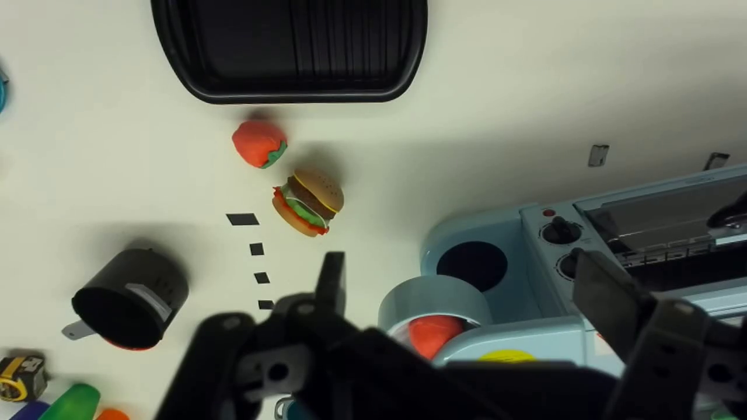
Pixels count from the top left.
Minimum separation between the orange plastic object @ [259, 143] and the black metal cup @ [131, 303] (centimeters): 22.0
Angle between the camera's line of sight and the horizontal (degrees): 58
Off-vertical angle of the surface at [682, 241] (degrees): 69
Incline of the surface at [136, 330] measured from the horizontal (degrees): 4
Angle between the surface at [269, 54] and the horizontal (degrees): 2
